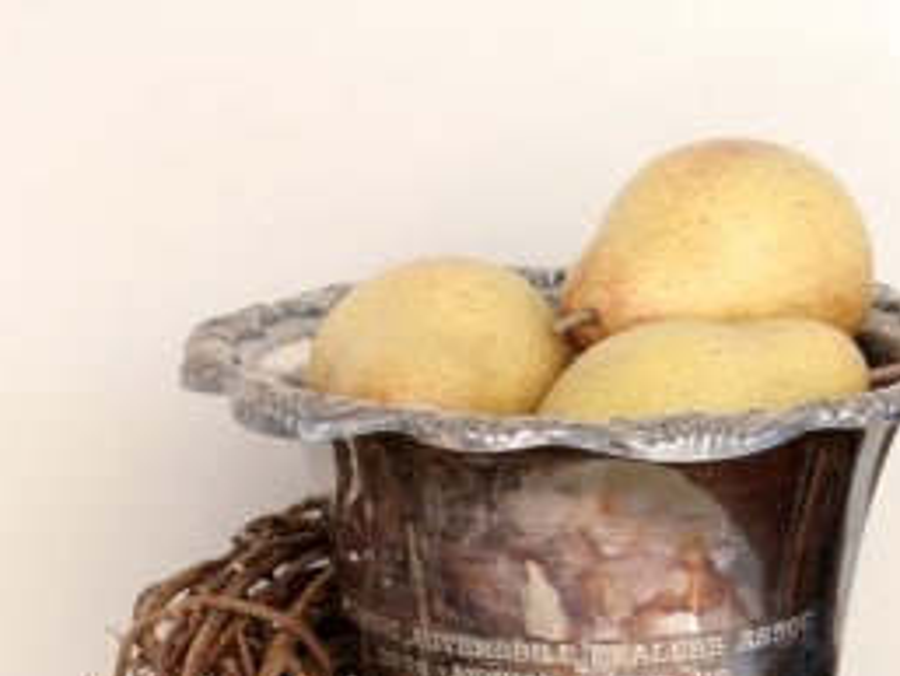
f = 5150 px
| lens-to-yellow pear near (709, 369) distance | 121 cm. |
